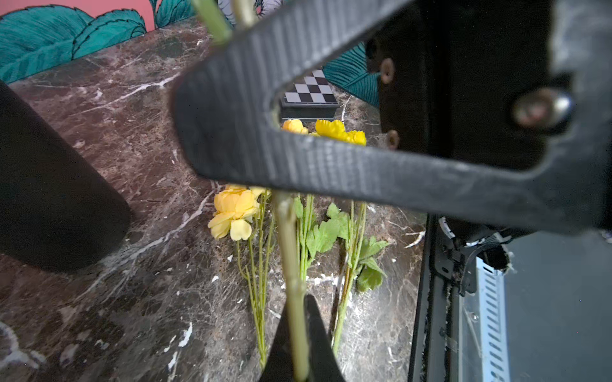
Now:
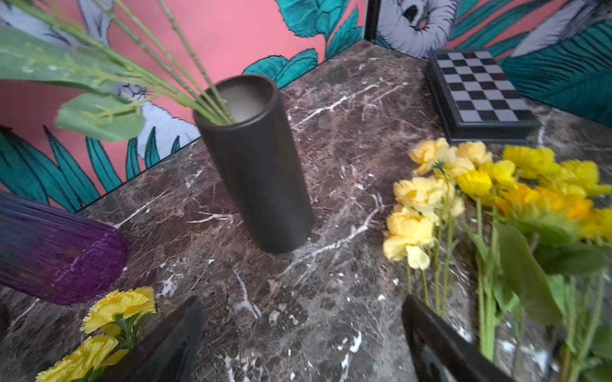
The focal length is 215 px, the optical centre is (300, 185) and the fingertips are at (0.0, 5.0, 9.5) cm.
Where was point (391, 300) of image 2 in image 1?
[225, 278]
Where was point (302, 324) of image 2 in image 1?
[116, 344]
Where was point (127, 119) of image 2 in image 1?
out of view
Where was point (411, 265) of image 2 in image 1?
[235, 239]
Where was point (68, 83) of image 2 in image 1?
out of view
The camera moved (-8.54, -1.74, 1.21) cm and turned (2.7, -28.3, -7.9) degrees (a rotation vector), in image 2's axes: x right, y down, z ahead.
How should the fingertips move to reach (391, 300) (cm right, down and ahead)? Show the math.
Same point in image 1: (225, 278)
Lens distortion: small
With the camera's turn undone = (225, 278) rotated by (-2.7, 28.3, 7.9) degrees = (321, 281)
Shift in x = 321 − 391 = -70 px
Pixels from centre = 321 − 300 = 21 px
Depth = (focal length × move right − pixels from centre × move ahead) ÷ shift = (215 × (-8.54) − 21 × 1.21) ÷ (-70) = (-1836.1 − 25.41) ÷ (-70) = -1861.51 ÷ (-70) = 26.6 cm
Right of the camera ≈ 11.3 cm
Down from the camera ≈ 13.4 cm
Offset = (right, down, depth) − fingertips = (11.3, 13.4, 26.6) − (0.0, 5.0, 9.5) = (11.3, 8.4, 17.1) cm
If I closed now, would that point be between the fingertips? no
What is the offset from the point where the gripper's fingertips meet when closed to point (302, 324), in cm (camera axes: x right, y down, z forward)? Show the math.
Same point in image 1: (116, 344)
Lens distortion: small
With the camera's turn undone = (116, 344) rotated by (-2.7, 28.3, 7.9) degrees = (236, 304)
Shift in x = 236 − 302 = -66 px
Pixels from centre = 236 − 300 = -64 px
Depth = (focal length × move right − pixels from centre × move ahead) ÷ shift = (215 × (-8.54) − (-64) × 1.21) ÷ (-66) = (-1836.1 − (-77.44)) ÷ (-66) = -1758.66 ÷ (-66) = 26.6 cm
Right of the camera ≈ 0.3 cm
Down from the camera ≈ 16.1 cm
Offset = (right, down, depth) − fingertips = (0.3, 16.1, 26.6) − (0.0, 5.0, 9.5) = (0.3, 11.1, 17.1) cm
If I closed now, would that point be between the fingertips? no
